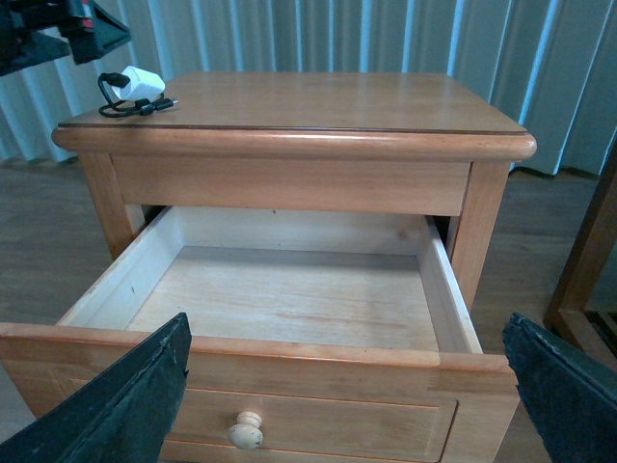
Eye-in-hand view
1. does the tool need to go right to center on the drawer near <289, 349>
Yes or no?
no
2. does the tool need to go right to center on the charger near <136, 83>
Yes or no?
no
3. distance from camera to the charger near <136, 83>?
Looks like 409 millimetres.
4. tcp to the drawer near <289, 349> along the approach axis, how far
Still 109 millimetres.
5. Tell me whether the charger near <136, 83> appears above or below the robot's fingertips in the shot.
In the shot, the charger near <136, 83> is above the robot's fingertips.
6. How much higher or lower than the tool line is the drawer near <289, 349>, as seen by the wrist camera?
Should be 125 millimetres down.
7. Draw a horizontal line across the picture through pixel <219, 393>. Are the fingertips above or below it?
The fingertips appear above pixel <219, 393> in the picture.
